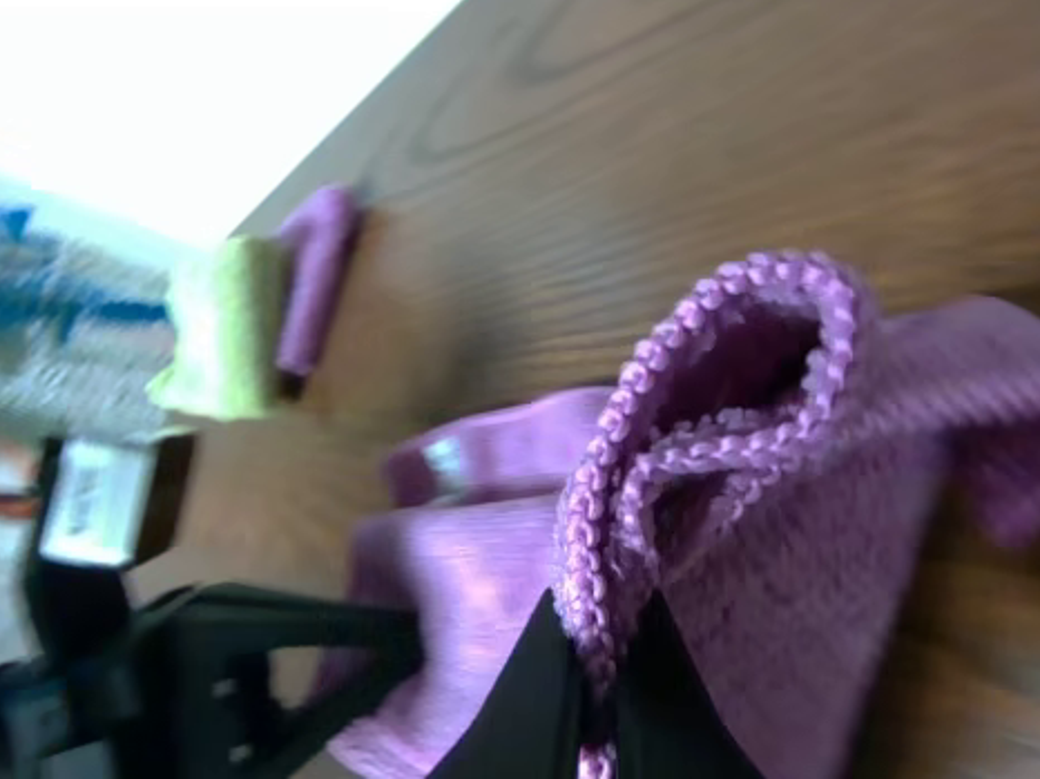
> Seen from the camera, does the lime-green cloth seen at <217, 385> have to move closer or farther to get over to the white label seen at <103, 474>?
closer
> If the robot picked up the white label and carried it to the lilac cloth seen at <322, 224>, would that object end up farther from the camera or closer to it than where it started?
farther
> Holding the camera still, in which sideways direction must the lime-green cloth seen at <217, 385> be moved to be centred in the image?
right
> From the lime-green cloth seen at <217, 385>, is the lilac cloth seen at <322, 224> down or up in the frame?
up
